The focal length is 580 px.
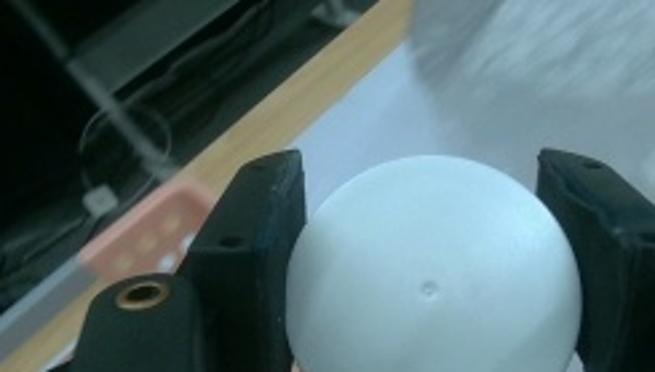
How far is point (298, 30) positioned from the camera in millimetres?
1995

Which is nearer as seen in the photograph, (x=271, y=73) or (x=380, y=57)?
(x=380, y=57)

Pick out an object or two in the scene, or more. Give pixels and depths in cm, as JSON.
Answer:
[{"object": "white ball", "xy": [431, 301], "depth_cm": 7.2}]

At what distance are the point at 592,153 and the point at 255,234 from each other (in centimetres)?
28.9

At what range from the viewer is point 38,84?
1535 mm

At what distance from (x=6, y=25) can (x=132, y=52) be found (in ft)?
0.958

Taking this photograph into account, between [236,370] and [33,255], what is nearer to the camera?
[236,370]

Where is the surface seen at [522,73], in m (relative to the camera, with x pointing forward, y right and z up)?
(0.385, 0.131, 0.075)

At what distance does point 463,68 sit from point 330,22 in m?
1.575

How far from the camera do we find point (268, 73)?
1881mm

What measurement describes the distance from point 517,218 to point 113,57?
5.474 feet

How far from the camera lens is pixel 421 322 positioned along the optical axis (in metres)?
0.071

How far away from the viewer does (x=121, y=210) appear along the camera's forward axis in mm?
1649

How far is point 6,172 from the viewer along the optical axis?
5.484ft

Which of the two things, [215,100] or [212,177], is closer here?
[212,177]

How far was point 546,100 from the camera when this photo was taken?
35.8cm

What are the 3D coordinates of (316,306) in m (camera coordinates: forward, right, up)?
(0.075, -0.001, -0.016)

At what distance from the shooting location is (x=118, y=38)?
1.604m
